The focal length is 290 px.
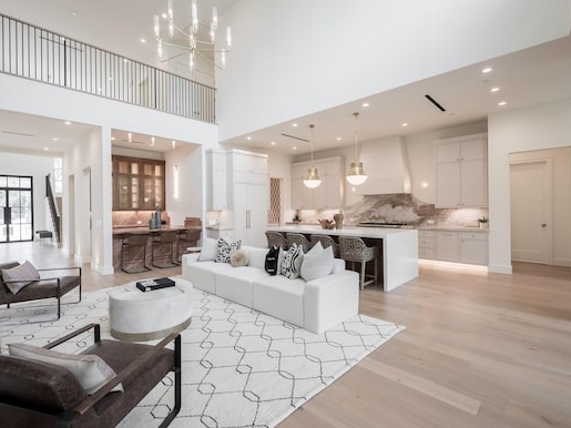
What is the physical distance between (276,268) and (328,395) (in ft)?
6.51

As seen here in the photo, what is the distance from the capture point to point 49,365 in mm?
1188

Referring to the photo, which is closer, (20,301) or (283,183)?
(20,301)

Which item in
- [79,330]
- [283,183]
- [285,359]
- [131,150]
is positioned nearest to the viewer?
[79,330]

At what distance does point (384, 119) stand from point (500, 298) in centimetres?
386

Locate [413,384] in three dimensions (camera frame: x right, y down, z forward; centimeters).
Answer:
(97, 131, 237)

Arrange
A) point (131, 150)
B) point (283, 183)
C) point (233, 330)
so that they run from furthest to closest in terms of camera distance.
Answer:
point (283, 183) → point (131, 150) → point (233, 330)

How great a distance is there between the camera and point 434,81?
15.0 feet

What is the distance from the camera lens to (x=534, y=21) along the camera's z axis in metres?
3.64

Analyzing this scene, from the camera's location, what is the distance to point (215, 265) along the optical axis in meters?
4.68

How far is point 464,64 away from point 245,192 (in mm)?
5363

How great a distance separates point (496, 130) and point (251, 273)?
5.79 meters

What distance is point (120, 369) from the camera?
1.74 metres

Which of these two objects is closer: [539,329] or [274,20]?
[539,329]

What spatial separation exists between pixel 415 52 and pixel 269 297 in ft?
13.6

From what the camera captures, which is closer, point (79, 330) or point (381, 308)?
point (79, 330)

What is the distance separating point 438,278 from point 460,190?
2.39 metres

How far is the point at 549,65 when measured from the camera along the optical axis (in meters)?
4.28

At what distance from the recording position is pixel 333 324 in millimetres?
3387

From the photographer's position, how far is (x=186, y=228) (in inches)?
284

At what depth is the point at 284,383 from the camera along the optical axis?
231cm

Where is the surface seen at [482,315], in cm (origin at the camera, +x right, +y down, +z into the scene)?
(243, 126, 389)

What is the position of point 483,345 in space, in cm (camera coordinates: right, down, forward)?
(193, 129, 308)
